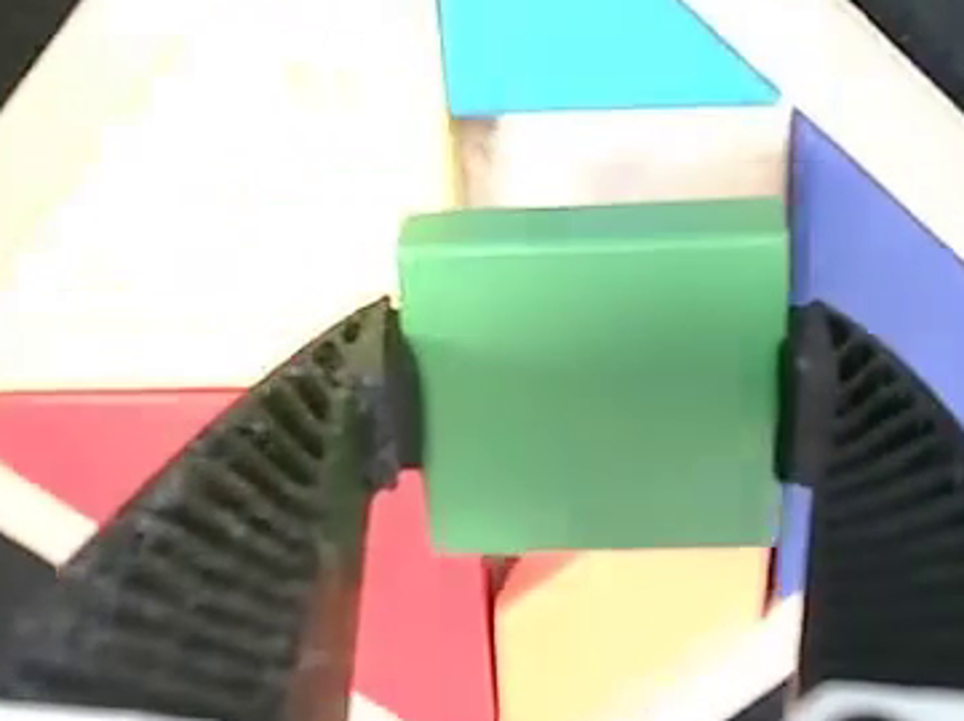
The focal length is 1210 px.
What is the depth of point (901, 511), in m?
0.096
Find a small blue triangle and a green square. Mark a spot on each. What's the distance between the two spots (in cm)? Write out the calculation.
Small blue triangle: at (554, 20), depth ≈ 13.0 cm
Green square: at (596, 345), depth ≈ 11.8 cm
Offset across the image ≈ 3.4 cm
Depth offset = 13.0 - 11.8 = 1.2 cm
Total distance = sqrt(offset across the image^2 + depth offset^2) = sqrt(3.4^2 + 1.2^2) = 3.6 cm
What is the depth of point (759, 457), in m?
0.123
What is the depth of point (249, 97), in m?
0.135
